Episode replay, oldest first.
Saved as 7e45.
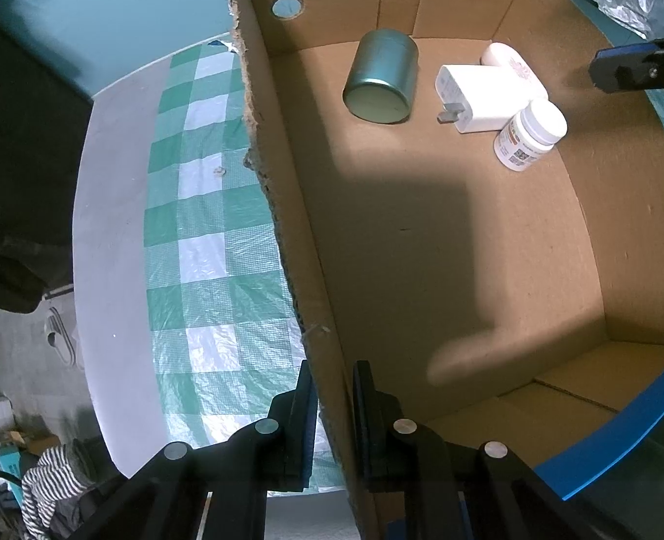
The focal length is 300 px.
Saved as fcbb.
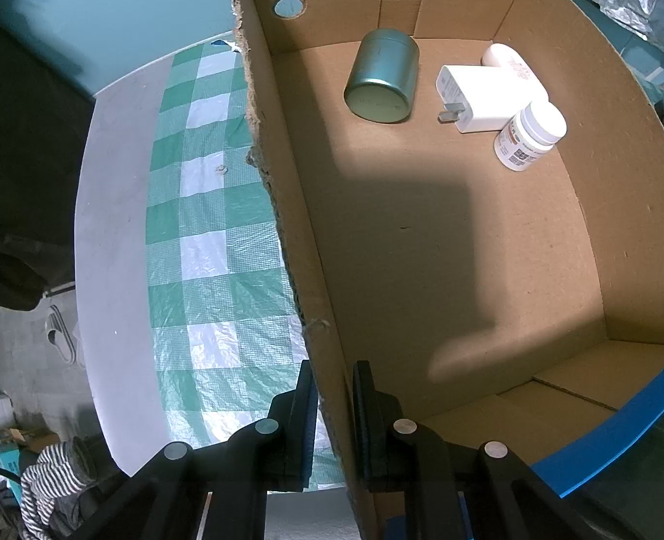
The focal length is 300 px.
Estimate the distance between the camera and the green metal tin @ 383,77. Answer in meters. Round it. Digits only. 0.15
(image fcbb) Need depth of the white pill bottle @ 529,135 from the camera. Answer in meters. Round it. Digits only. 0.14
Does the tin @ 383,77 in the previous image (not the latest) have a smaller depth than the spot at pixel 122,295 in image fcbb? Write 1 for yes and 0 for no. 1
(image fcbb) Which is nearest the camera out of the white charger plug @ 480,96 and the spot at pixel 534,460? spot at pixel 534,460
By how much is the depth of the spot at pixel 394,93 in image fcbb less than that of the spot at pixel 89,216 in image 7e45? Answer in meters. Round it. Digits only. 0.04
